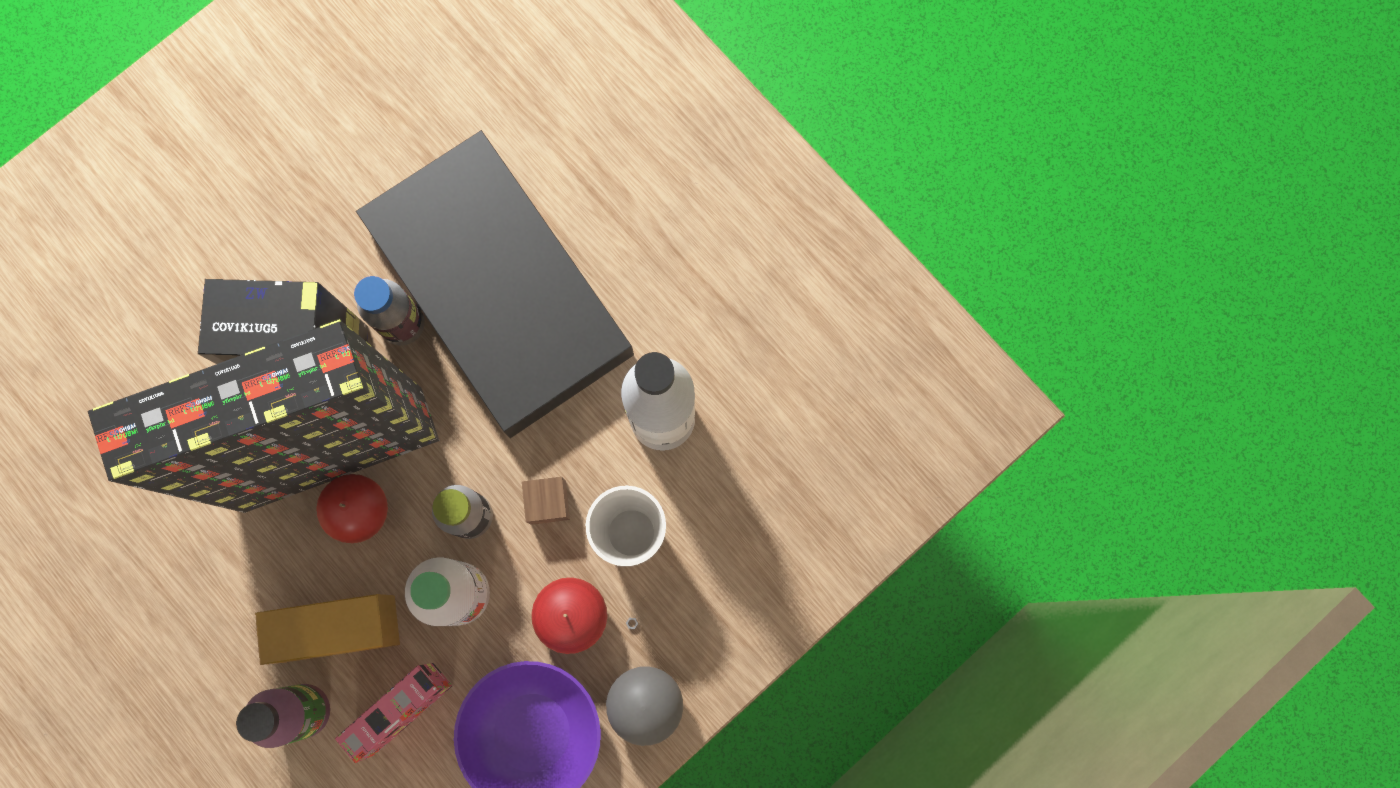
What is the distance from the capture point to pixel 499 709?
1.165 m

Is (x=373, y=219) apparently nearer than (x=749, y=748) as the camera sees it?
Yes

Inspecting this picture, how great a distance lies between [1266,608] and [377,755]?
30.52 inches

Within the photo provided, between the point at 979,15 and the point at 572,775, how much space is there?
1.484 metres

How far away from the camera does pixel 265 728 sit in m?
1.040

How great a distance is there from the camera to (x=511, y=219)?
3.940 ft

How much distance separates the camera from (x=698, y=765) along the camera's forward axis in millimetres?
1939

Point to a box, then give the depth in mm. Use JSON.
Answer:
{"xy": [495, 284], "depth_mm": 1191}

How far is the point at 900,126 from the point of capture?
210.6 cm

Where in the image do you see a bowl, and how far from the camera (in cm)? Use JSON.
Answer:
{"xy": [527, 729], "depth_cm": 116.3}

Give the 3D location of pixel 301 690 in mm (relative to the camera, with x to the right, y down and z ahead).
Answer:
(-340, 253, 1123)

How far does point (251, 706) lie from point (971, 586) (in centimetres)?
121.2

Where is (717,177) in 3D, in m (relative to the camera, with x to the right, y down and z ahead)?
(0.017, -0.206, 1.253)

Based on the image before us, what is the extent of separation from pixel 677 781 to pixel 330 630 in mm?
941

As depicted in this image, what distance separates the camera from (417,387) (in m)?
1.194

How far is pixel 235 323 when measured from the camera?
1058 mm

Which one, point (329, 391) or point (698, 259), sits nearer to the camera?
point (329, 391)

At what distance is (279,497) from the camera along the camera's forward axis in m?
1.189

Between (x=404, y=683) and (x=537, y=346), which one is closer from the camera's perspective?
(x=404, y=683)
